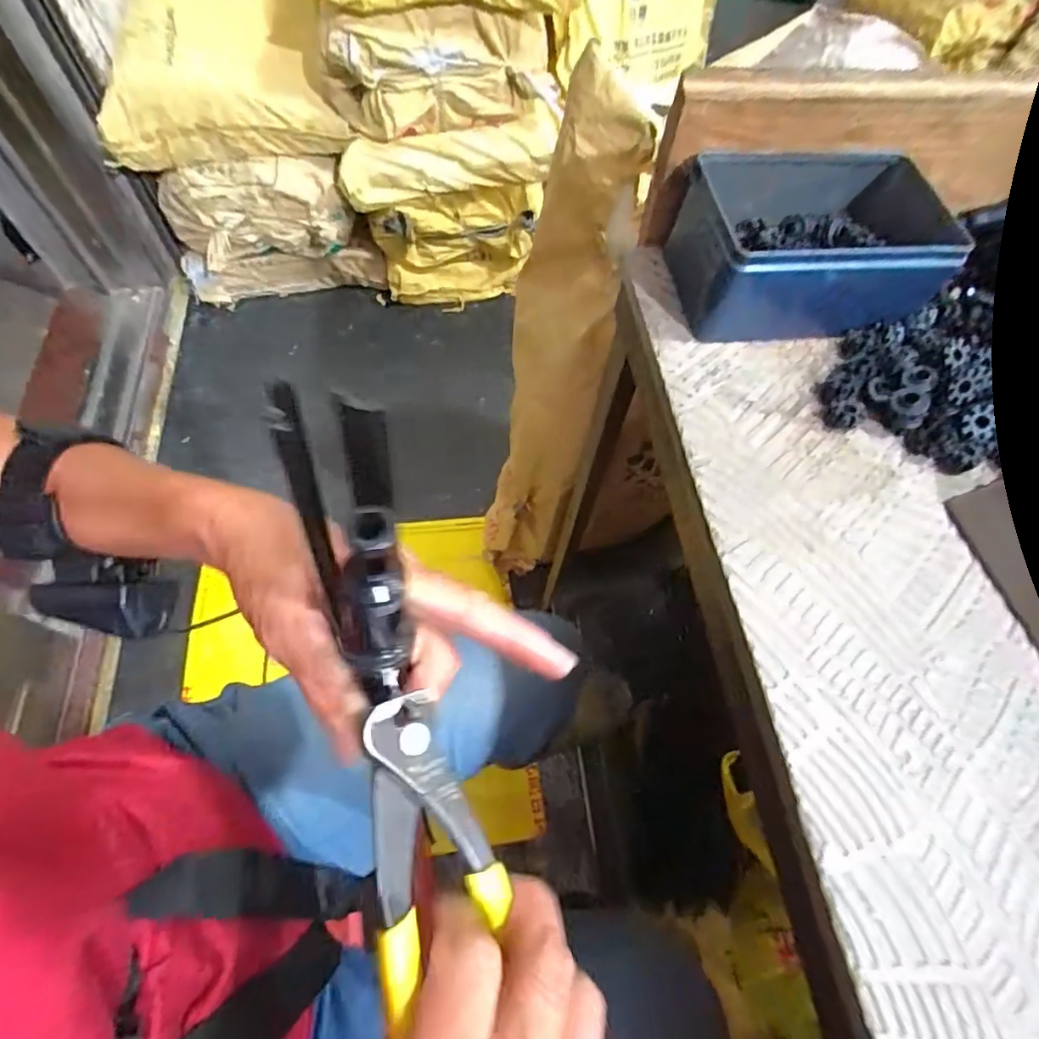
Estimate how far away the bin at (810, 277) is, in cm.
35.7
